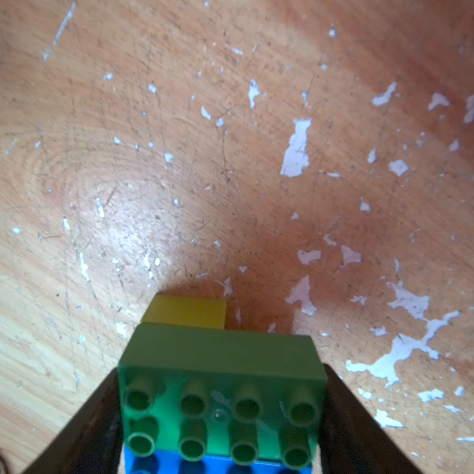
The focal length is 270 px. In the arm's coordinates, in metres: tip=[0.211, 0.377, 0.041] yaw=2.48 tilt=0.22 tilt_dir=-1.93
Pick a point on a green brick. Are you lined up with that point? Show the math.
Green brick: at (239, 385)
Where the gripper would land: (224, 381)
Error right in the picture ~ 0.005 m
Error up in the picture ~ 0.010 m
Picture right, in the arm's axes = (cos(yaw), sin(yaw)) = (cos(2.48), sin(2.48)) = (-0.789, 0.614)
Picture up, in the arm's axes = (-sin(yaw), cos(yaw)) = (-0.614, -0.789)
Move = error right * picture right + error up * picture up = 0.005 * (-0.789, 0.614) + 0.010 * (-0.614, -0.789) = (-0.010, -0.005) m
Goal = tip + move = (0.211, 0.377) + (-0.010, -0.005) = (0.201, 0.372) m
Length of the move = sqrt((-0.010)**2 + (-0.005)**2) = 0.011 m
Lined up (within 0.02 m)? 0.011 < 0.02, so yes
